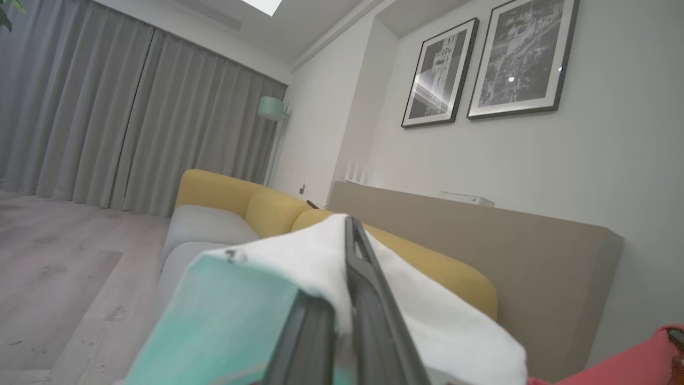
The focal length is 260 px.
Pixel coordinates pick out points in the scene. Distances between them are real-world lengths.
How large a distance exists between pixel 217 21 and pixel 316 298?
3813 millimetres

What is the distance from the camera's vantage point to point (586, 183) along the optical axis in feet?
3.019

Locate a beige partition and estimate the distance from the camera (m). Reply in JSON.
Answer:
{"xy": [508, 252], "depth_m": 0.859}

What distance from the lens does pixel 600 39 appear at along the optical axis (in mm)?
956

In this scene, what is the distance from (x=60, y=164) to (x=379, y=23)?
3.325 meters

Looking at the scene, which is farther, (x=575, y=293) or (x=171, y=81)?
(x=171, y=81)

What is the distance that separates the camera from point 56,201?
8.003ft

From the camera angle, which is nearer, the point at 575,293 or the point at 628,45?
the point at 575,293

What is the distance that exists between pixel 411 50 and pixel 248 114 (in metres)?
2.258

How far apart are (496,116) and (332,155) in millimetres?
1128

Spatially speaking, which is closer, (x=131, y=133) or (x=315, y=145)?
(x=315, y=145)

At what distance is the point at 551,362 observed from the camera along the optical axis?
0.698 metres

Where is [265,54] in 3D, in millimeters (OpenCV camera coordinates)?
(-995, -1924, 3318)

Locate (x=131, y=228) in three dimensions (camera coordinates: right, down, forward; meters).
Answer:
(-1.906, 0.219, 2.303)

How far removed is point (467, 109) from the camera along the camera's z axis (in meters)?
1.418

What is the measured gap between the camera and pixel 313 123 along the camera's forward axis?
246.7 cm

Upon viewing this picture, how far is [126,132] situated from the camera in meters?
2.751

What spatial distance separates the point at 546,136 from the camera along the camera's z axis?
1.063 m

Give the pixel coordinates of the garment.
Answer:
[428, 316]
